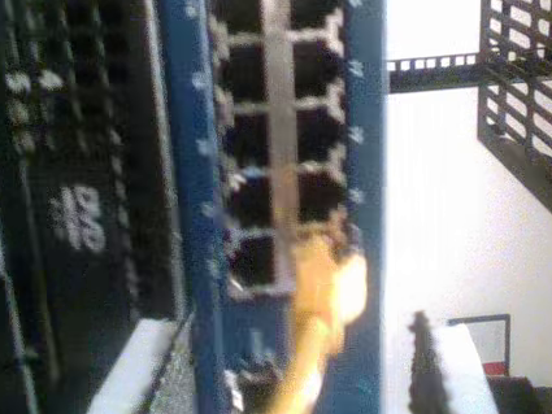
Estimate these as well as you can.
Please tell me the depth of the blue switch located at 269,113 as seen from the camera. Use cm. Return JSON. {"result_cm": 15.6}
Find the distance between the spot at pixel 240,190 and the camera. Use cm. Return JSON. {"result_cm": 16.3}
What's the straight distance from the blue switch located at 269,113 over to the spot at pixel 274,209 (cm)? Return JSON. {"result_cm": 2.1}
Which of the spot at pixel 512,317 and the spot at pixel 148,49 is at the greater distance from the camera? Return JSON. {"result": "spot at pixel 512,317"}
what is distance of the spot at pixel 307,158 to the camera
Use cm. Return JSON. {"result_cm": 16.2}
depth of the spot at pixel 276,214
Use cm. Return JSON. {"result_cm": 16.6}
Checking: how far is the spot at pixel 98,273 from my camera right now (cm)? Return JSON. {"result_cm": 15.6}
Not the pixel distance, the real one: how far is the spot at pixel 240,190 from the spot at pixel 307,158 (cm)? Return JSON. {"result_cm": 1.5}
